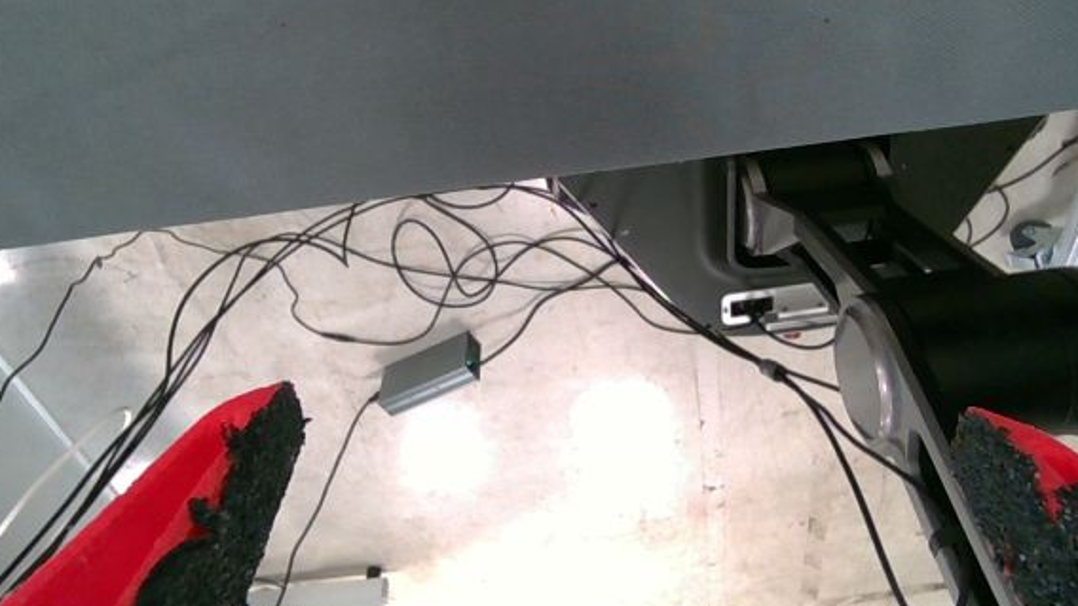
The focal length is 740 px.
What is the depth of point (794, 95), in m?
0.228
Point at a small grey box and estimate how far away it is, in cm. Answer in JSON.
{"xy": [445, 367], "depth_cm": 138.4}
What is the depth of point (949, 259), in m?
0.655
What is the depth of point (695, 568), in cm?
197.3
